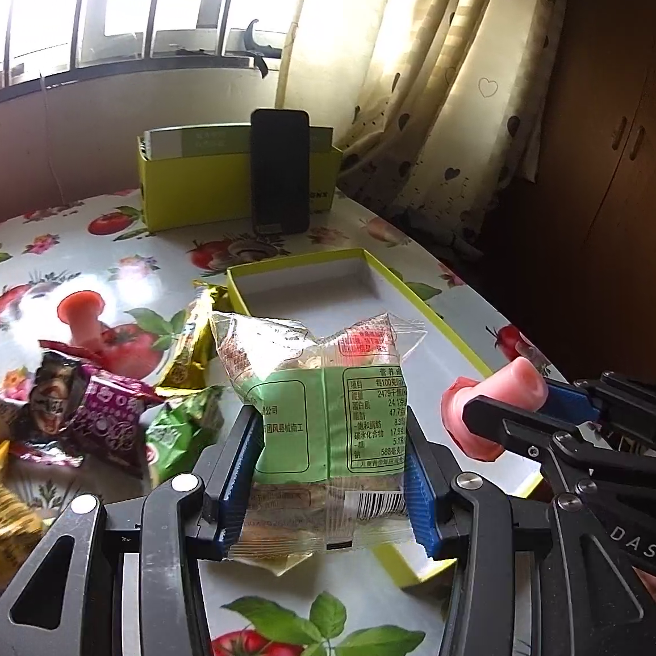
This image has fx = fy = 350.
> How much jaw opening does the green label at 335,421 require?
0.040m
> Compare the yellow-green box at 200,187 with the green label at 335,421: which one is closer to the camera?
the green label
> distance the green label at 335,421 and the yellow-green box at 200,187
0.383m
